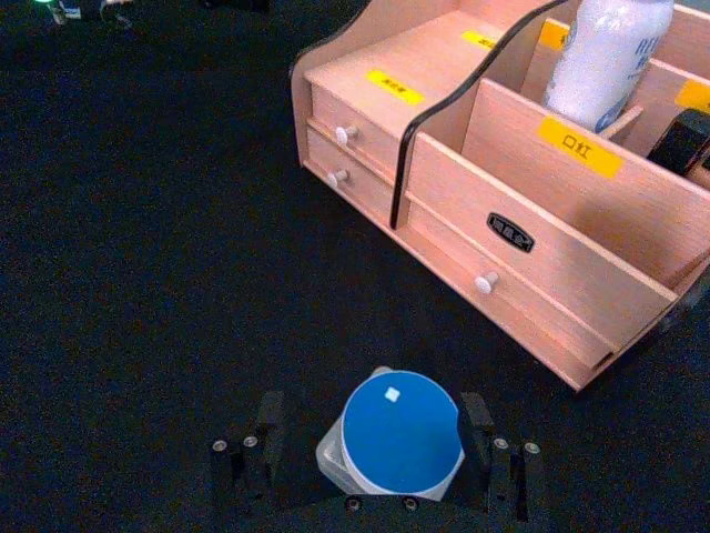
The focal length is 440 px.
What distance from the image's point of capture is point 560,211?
278 mm

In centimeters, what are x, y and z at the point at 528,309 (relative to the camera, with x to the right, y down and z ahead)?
(11.0, 2.7, 27.2)

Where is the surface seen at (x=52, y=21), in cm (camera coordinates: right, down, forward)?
(-36.7, -30.1, 53.2)

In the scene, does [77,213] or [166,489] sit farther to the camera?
[77,213]

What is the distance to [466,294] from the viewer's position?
0.29 metres

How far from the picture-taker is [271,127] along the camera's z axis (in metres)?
0.41

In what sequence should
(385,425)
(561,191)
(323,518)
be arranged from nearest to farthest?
(323,518), (385,425), (561,191)

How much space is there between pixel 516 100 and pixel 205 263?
0.759 ft

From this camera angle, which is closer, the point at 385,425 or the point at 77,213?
the point at 385,425

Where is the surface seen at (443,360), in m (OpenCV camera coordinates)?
(0.056, 0.058, 0.270)

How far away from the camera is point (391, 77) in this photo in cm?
31.4

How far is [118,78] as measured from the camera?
1.497ft

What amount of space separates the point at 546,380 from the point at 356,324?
121 mm

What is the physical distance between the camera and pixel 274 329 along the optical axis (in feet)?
0.92

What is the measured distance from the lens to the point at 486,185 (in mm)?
240

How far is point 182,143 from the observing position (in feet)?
1.29

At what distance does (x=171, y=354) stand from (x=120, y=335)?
37 mm

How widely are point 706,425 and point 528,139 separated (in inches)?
7.65

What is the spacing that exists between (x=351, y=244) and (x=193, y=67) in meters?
0.30

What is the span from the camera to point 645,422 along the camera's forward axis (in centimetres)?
24.8

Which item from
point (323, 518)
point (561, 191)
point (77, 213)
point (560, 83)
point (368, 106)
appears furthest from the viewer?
point (77, 213)

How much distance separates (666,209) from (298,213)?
237 mm
